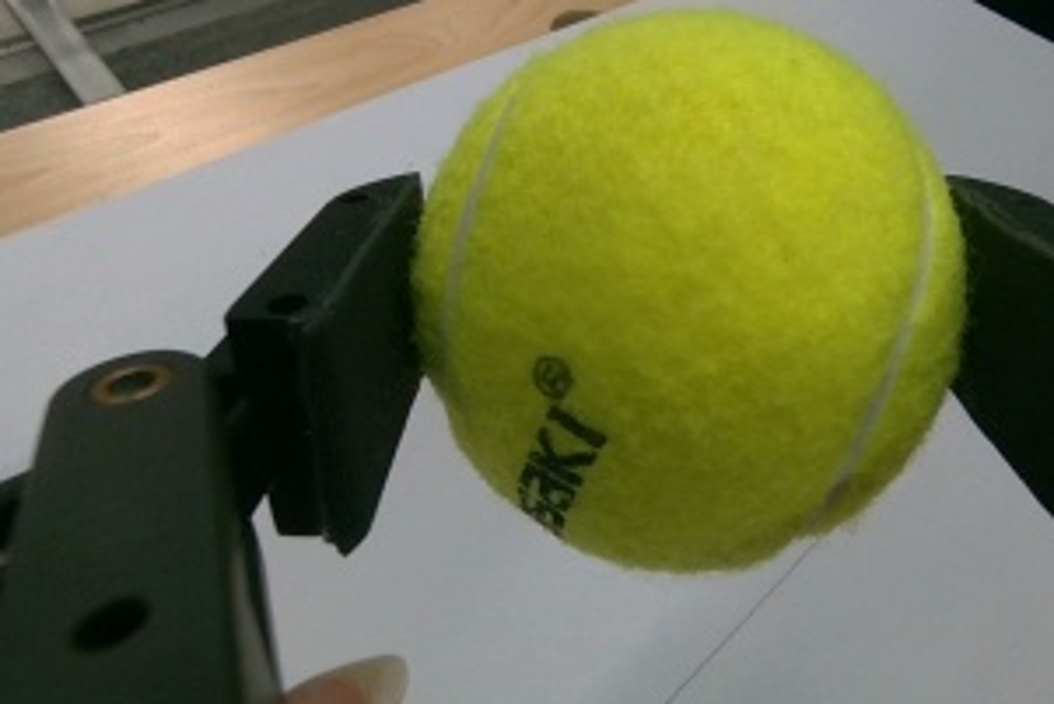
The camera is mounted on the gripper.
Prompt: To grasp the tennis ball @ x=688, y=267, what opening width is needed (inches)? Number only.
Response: 2.1

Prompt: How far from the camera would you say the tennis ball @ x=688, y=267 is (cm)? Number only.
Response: 6.1

